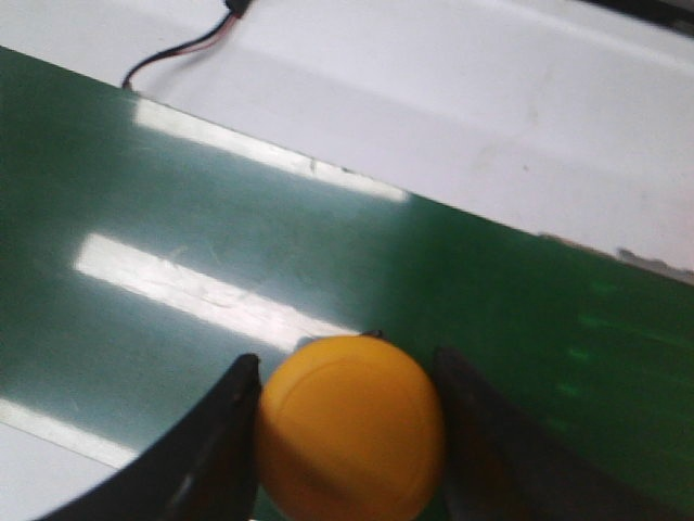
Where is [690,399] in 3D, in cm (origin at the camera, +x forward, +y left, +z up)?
(21.7, -14.0, -6.1)

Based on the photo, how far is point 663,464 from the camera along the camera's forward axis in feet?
0.696

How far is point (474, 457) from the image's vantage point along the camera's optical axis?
8.4 centimetres

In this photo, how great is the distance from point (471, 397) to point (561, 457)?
1.9cm

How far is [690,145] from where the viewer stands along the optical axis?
0.313 meters

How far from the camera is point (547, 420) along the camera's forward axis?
0.215 meters

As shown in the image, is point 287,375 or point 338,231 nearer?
point 287,375

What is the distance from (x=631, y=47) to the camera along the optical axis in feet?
1.071

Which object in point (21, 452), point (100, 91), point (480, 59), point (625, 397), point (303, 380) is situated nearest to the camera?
point (303, 380)

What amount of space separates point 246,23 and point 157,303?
19.3 centimetres

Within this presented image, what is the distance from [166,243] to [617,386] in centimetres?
19.5

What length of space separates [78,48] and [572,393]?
0.328 meters

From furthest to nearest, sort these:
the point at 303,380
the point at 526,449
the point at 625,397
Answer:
the point at 625,397
the point at 303,380
the point at 526,449

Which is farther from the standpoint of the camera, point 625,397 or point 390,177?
point 390,177

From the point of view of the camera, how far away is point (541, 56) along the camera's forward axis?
325 mm

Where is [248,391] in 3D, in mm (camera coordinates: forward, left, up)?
(96, 17, -26)

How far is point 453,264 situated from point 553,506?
0.548ft

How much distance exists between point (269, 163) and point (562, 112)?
7.36 inches

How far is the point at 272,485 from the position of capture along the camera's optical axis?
0.094 meters

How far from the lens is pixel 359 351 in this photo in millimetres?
102

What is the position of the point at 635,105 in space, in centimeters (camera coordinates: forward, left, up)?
(31.8, -17.3, 8.4)

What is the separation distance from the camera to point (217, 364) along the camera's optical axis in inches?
8.59

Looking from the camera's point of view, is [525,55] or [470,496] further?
[525,55]
